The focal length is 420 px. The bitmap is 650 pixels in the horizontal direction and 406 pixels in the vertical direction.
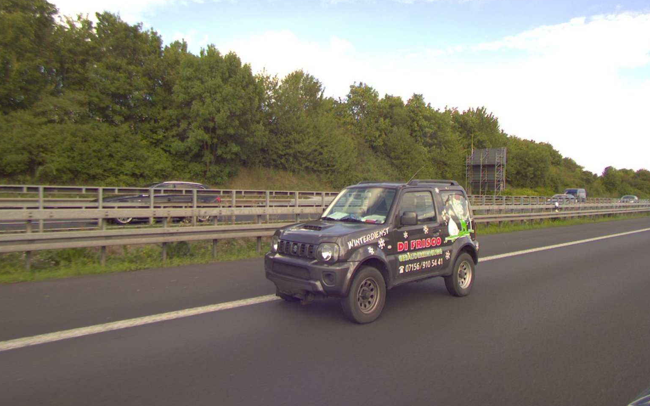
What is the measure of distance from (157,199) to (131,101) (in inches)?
736

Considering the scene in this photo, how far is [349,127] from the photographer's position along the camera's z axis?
48927mm

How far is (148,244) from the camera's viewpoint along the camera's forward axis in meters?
10.8

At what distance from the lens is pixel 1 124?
23.8m

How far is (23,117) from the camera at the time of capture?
984 inches

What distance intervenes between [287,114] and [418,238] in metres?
36.2

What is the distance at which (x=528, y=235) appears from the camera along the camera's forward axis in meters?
17.1

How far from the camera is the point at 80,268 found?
7716mm

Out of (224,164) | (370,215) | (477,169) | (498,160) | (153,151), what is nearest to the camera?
(370,215)

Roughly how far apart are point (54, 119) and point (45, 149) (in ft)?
10.2

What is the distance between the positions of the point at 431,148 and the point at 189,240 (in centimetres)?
5283

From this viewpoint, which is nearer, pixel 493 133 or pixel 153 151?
pixel 153 151

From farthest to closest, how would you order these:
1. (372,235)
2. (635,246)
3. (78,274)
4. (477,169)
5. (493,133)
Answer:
(493,133), (477,169), (635,246), (78,274), (372,235)

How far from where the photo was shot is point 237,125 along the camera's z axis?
103ft

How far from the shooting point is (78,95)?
27.0 metres

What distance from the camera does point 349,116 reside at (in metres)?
51.4

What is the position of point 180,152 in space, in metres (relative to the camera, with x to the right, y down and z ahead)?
(-11.10, -3.74, 31.83)

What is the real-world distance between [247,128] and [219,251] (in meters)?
22.7

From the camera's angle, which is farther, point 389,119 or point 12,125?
point 389,119

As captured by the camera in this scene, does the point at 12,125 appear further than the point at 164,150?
No

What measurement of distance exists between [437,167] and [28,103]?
1858 inches

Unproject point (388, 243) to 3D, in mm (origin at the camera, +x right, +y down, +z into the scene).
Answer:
(777, 488, 5273)

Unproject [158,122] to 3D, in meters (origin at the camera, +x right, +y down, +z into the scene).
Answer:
(-13.06, -6.10, 32.27)
